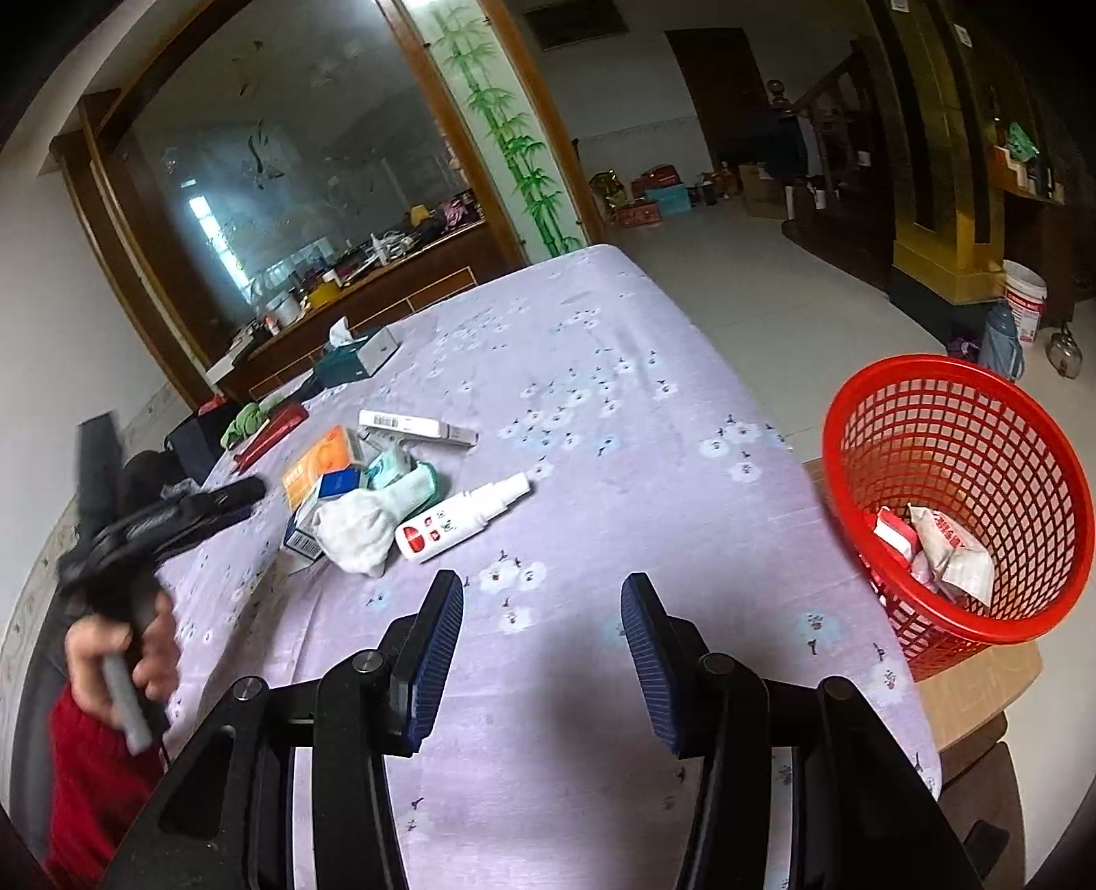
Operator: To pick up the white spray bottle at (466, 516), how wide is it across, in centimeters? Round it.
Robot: 3
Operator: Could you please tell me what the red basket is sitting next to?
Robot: The red basket is next to the table covered with a floral cloth.
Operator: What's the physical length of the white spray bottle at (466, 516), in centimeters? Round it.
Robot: 10
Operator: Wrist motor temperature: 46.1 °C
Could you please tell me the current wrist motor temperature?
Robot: The wrist motor temperature is 46.1 °C.
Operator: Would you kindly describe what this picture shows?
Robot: A black two-jawed gripper reaches over a cloth-covered surface with small boxes, a white bottle and a crumpled white item, while a hand in a red sleeve holds a dark device on the left and a red mesh basket stands on the right.
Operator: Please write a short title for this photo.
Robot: Gripper over a cluttered floral tabletop
